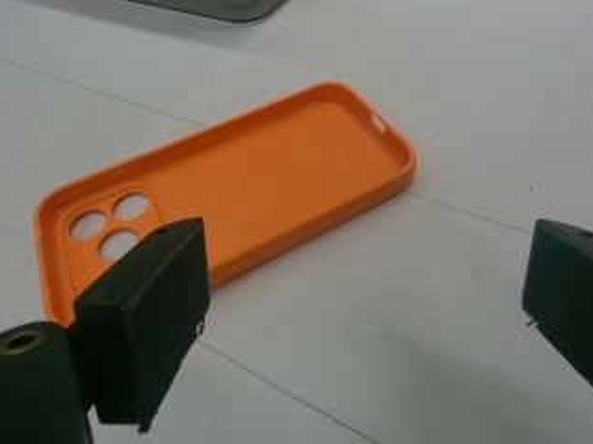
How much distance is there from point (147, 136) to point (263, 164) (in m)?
0.073

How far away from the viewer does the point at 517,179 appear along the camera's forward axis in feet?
0.545

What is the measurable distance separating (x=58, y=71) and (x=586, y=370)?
316 mm

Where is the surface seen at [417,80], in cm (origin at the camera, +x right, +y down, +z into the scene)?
(6.5, -7.6, 21.3)

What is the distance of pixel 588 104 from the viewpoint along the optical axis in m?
0.186

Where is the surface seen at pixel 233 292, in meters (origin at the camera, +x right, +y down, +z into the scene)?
(-0.024, 0.027, 0.157)

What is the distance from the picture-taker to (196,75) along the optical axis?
247mm

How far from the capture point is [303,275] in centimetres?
15.5

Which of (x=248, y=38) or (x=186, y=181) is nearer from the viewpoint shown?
(x=186, y=181)

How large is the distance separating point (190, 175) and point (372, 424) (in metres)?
0.130

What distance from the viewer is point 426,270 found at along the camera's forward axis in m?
0.148

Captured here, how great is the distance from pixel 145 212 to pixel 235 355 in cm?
7.8

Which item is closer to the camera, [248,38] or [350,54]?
[350,54]

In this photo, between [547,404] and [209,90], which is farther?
[209,90]

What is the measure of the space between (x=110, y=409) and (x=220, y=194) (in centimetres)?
12.2

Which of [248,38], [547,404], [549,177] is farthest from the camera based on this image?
[248,38]

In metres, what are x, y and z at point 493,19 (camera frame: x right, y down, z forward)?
(0.120, -0.124, 0.236)

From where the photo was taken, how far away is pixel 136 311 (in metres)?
0.066

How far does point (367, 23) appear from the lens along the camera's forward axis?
0.832ft

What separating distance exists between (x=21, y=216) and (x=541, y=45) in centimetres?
28.6

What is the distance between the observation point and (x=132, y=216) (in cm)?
18.4

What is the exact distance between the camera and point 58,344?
2.49 inches

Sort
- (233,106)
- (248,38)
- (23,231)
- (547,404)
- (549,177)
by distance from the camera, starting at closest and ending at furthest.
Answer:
(547,404) < (549,177) < (23,231) < (233,106) < (248,38)
